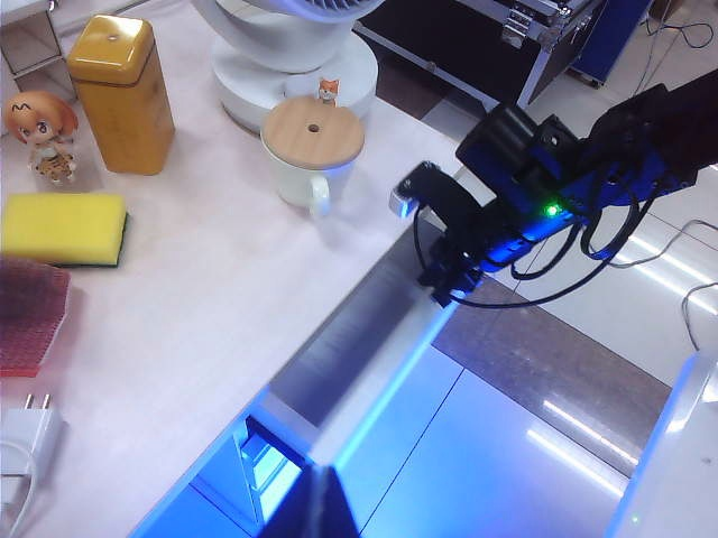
How much reach is still needed along the approach axis to get level with the white drawer at (x=370, y=387)? (in mm) A rough figure will do.
=> About 308 mm
Within 30 mm, is the end effector aimed at the lidded white mug at (x=309, y=152)?
=> No
Along the approach axis only, how far from the fingertips to the lidded white mug at (x=309, y=152)? (in mm) A rough figure will do.
=> About 428 mm
Lateral shift needed to align the end effector with the white drawer at (x=370, y=387)? (in mm) A rough figure will do.
=> Right: 8 mm
